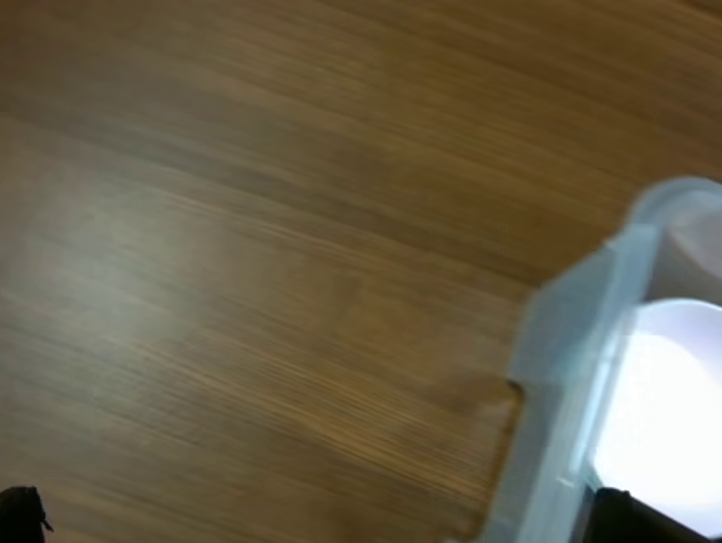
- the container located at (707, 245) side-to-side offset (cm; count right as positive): +18.1
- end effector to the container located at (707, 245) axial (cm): 17.9
